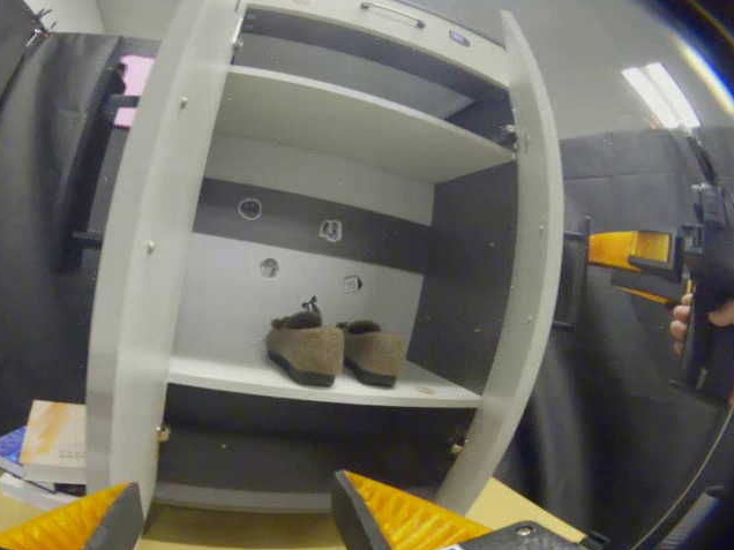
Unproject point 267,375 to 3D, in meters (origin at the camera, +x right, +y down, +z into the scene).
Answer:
(-0.132, 0.158, 0.478)

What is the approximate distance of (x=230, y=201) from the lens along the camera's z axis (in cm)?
63.3

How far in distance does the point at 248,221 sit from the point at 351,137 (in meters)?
0.261

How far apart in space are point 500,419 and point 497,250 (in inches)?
12.15

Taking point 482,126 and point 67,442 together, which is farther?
point 482,126

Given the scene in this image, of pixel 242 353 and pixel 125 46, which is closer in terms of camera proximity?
pixel 242 353

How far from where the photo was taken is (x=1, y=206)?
593 mm

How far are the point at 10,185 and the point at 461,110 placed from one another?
116.0 centimetres

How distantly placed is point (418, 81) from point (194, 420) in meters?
0.914

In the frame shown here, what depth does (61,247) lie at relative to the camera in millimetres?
699

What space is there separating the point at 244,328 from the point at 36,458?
49.1 cm

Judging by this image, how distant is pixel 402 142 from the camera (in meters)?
0.621

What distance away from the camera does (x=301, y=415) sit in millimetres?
732

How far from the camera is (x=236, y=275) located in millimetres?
647

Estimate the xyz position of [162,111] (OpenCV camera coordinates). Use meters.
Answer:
(-0.092, -0.096, 0.146)

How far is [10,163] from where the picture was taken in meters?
0.605

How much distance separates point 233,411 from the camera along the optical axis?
672 mm

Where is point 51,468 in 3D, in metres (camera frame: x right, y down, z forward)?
(-0.493, 0.385, 0.364)

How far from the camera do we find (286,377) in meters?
0.488

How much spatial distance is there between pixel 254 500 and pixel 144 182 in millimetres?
541
